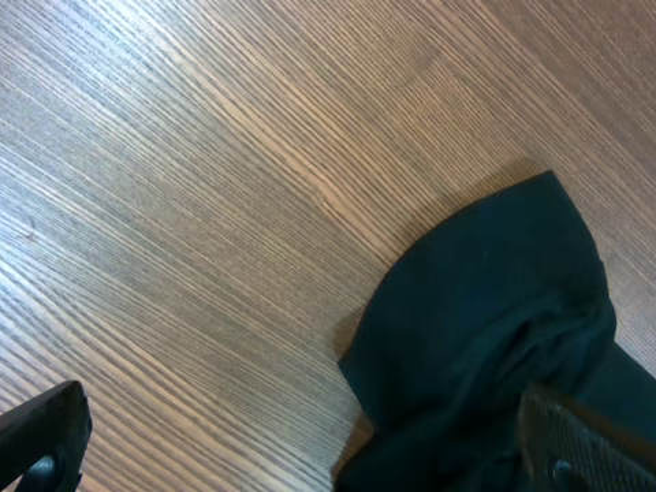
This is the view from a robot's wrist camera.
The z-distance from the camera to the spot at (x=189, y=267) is 229 millimeters.
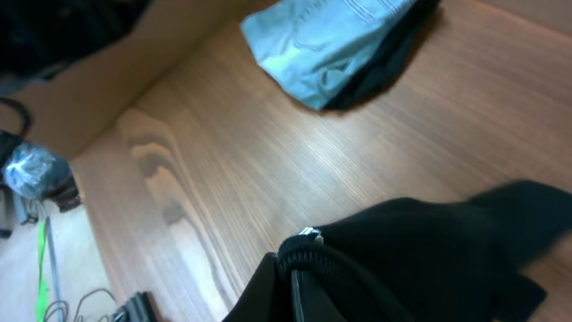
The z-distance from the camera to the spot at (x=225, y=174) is 510 millimeters.
